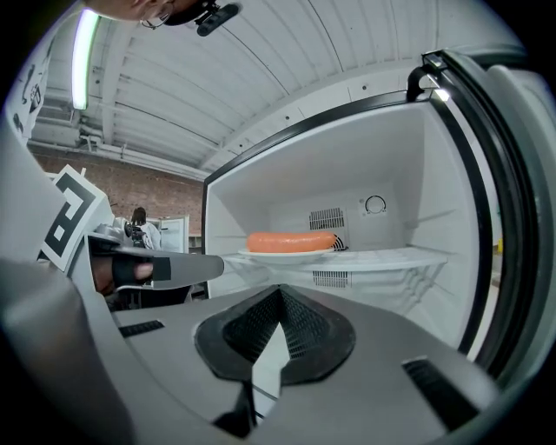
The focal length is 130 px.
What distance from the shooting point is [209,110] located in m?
1.359

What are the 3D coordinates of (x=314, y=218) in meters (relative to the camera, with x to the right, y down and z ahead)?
(0.086, -0.007, 0.331)

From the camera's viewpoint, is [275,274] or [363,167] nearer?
[363,167]

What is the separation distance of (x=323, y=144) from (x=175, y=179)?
300.4cm

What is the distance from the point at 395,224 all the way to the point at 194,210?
2991mm

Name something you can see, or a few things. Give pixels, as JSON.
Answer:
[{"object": "glass shelf", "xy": [395, 256]}, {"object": "fridge", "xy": [408, 165]}, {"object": "long orange sausage", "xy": [291, 242]}]

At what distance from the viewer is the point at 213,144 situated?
201.0 centimetres

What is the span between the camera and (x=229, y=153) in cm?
231.8

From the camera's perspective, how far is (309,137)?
140 mm

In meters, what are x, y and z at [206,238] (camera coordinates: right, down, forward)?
(-0.150, 0.035, 0.238)

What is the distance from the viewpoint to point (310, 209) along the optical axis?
0.339 m

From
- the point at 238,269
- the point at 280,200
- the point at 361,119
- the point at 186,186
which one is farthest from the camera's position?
the point at 186,186

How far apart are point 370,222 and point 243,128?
2.153 meters

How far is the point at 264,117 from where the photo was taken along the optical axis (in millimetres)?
1482

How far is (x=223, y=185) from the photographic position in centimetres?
25.1

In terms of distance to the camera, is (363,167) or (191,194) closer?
(363,167)

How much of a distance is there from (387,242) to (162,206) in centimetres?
293.2

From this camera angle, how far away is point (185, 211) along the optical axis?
2239mm
